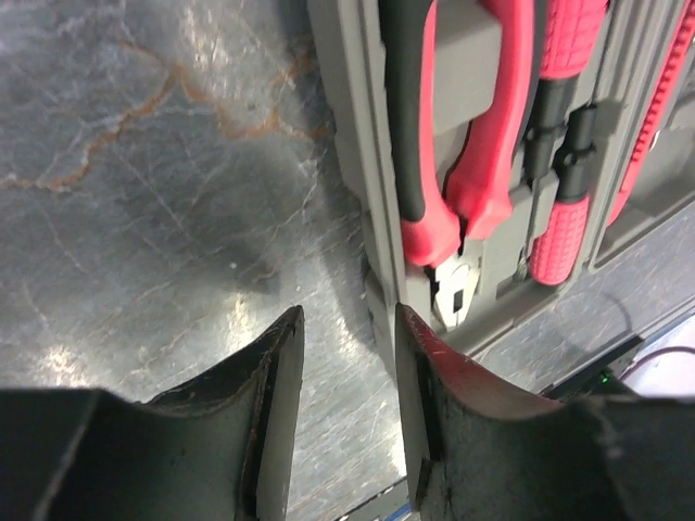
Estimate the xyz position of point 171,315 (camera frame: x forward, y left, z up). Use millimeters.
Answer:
(133, 58, -17)

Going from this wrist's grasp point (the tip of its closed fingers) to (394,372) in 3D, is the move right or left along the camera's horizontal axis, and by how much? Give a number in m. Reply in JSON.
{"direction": "right", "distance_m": 0.021}

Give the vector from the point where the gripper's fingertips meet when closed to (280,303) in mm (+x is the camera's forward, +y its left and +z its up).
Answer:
(7, 25, 4)

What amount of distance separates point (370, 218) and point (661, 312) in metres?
0.55

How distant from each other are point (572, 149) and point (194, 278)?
0.15m

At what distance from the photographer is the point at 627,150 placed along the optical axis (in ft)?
0.61

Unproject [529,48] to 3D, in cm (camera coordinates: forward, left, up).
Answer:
(11.7, -4.9, 5.9)

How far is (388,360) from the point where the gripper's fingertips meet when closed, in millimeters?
53

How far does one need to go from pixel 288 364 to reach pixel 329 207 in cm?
5.7

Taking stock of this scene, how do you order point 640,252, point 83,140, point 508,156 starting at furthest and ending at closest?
point 640,252 > point 508,156 > point 83,140

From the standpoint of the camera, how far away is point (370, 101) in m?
0.10

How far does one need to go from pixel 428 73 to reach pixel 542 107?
63 millimetres

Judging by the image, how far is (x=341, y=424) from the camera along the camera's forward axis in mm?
234

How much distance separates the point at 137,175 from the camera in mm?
105

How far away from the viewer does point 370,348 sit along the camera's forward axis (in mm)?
207

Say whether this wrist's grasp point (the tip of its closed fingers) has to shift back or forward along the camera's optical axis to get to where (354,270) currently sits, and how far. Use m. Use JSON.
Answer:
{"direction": "forward", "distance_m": 0.019}

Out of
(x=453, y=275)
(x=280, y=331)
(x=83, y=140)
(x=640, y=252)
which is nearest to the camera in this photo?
(x=83, y=140)

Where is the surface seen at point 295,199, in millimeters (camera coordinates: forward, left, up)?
(135, 18, 20)

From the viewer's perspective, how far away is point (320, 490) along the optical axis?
0.27 m

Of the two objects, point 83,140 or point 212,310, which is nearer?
point 83,140

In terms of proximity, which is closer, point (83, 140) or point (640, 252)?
point (83, 140)

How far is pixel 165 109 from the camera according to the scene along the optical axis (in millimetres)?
100

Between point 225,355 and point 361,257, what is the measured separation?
62 mm

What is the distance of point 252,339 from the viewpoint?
0.16 metres

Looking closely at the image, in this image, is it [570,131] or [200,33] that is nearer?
[200,33]

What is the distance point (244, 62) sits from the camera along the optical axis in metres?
0.10

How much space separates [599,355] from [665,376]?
34.3 cm
